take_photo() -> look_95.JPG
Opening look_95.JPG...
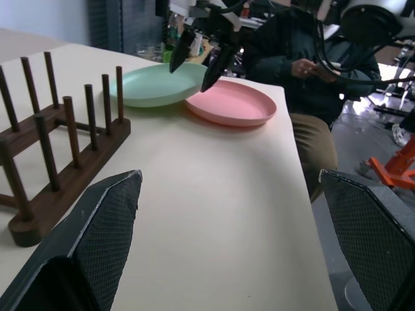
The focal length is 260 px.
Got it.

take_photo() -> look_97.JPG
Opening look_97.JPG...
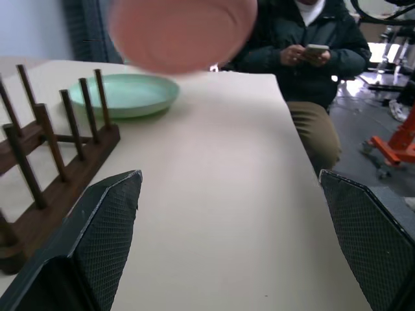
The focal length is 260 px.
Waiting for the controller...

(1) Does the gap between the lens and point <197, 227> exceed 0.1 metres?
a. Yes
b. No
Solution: a
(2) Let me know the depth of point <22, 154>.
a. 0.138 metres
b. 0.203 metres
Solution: b
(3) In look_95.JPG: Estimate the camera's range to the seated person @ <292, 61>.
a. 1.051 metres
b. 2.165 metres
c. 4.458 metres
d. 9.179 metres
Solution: a
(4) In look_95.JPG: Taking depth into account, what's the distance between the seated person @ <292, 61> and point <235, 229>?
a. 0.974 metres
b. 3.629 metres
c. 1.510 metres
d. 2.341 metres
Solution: a
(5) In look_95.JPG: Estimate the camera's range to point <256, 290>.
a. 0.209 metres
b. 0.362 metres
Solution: a
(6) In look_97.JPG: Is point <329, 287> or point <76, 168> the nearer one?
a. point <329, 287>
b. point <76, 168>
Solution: a
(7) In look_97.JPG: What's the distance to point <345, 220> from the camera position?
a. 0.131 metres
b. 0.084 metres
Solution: b
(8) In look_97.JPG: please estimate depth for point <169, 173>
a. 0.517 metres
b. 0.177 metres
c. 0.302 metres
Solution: c
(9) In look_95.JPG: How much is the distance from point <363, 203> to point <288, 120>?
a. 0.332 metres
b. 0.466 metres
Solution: b
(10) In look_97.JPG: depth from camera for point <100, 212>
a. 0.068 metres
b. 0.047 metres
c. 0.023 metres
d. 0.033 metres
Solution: a
